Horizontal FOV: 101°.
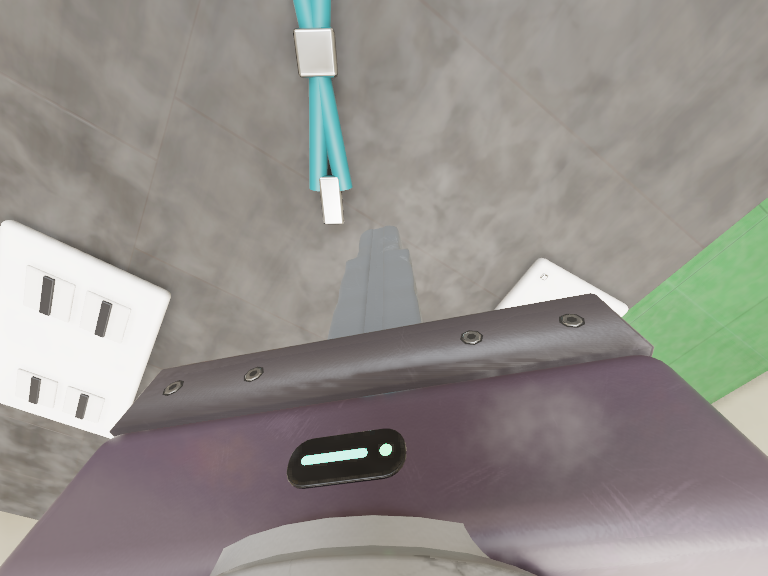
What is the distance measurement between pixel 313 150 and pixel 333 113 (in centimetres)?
3.3

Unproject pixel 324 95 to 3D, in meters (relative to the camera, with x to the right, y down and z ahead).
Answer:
(-0.047, -0.151, 0.248)

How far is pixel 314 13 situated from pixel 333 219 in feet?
0.490

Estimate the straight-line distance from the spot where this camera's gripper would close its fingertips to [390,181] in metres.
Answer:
0.136

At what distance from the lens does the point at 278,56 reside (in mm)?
250

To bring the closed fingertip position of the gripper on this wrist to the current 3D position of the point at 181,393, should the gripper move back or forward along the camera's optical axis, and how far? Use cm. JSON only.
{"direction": "back", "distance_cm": 11.0}

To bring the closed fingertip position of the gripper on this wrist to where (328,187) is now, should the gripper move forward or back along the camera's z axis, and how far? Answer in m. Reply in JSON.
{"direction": "forward", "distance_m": 0.099}

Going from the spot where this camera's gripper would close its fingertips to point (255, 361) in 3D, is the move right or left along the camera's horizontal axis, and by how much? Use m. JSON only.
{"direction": "left", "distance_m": 0.031}

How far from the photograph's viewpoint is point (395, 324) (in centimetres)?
9.6

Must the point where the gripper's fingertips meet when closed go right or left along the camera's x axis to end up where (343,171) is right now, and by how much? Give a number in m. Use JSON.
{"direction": "left", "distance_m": 0.035}

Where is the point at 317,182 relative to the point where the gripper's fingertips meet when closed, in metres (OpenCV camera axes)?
(-0.059, -0.070, 0.098)

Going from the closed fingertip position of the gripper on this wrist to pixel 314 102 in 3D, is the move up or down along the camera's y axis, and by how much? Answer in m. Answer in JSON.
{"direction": "up", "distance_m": 0.123}

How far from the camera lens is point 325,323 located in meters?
0.378

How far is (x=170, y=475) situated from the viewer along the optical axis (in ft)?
0.178

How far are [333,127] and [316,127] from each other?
1.4cm

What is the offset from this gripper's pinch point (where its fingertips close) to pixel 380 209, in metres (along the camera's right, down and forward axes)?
(-0.003, -0.053, 0.125)

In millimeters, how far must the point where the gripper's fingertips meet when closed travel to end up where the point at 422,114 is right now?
153

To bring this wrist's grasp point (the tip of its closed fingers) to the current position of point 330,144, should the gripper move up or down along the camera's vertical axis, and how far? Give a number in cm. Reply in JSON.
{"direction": "up", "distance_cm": 9.7}

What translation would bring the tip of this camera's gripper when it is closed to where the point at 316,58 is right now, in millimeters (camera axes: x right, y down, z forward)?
(-49, -146, 50)

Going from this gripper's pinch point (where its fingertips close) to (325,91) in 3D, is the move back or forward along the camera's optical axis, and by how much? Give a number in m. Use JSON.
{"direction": "forward", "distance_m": 0.063}
